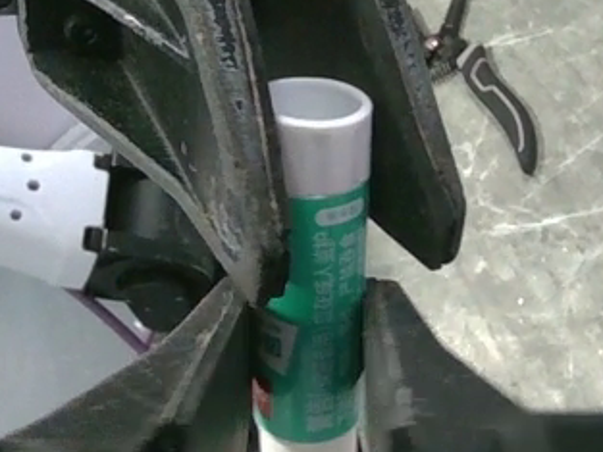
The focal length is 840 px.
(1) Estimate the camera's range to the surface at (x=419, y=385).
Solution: About 0.094 m.
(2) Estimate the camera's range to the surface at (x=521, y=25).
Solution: About 0.524 m.
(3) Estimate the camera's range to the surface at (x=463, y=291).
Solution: About 0.477 m.
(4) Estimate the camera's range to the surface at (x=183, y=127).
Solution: About 0.141 m.
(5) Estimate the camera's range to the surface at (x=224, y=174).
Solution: About 0.125 m.
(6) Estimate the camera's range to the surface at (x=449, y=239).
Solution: About 0.143 m.
